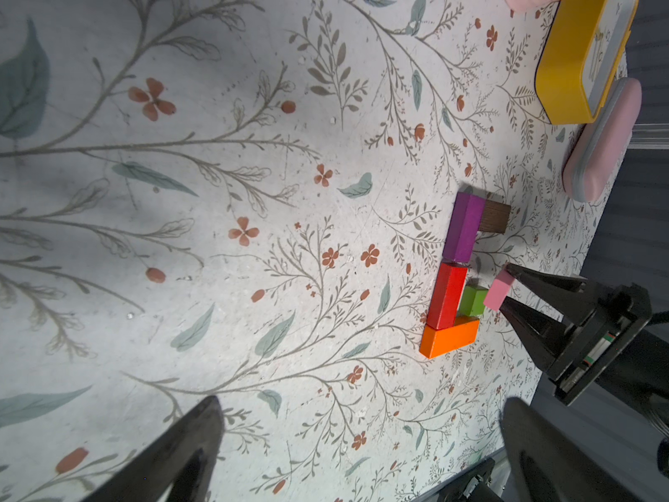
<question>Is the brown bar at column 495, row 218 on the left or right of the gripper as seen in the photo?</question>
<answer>right</answer>
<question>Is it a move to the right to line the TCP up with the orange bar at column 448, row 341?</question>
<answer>yes</answer>
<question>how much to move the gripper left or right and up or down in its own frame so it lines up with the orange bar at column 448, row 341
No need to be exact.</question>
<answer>86 mm to the right, then 118 mm down</answer>
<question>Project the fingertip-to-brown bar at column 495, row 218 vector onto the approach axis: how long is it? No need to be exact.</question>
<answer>206 mm</answer>
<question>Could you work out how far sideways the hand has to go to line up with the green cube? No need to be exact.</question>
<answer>117 mm to the right</answer>
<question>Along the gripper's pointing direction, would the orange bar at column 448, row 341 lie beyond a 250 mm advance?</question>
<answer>no</answer>
